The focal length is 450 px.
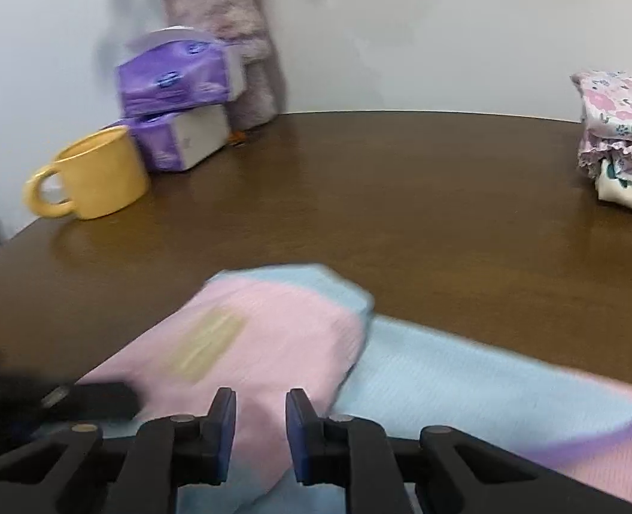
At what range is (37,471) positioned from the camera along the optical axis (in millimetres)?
64

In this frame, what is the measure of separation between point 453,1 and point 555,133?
0.209 meters

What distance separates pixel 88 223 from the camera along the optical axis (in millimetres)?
447

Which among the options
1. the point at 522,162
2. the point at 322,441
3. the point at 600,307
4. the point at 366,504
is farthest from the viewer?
the point at 522,162

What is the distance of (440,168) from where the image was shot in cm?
41.1

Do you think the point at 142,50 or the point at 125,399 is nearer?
the point at 125,399

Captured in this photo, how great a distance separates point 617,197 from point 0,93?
140.6 centimetres

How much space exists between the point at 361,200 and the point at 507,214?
0.122 m

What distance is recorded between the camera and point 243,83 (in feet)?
1.781

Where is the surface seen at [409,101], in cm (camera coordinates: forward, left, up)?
(59.6, -13.5, 21.8)

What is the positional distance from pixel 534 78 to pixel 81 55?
2.820 ft

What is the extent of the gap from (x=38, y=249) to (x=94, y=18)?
1.910 ft

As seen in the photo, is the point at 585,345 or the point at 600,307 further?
the point at 600,307

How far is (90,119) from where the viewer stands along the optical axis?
89.8cm

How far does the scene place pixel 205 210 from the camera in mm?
415

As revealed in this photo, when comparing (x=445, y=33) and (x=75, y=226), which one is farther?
(x=445, y=33)

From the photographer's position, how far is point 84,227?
442 millimetres

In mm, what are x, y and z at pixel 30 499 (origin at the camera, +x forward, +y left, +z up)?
(51, 43, -37)

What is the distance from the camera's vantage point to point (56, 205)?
1.515 feet

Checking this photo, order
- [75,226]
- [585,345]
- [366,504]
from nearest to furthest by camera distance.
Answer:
[366,504], [585,345], [75,226]

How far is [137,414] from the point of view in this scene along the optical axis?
177mm

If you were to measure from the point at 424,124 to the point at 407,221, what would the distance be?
0.773 ft

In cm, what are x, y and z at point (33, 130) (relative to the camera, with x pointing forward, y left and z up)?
(101.7, 75.9, 36.4)
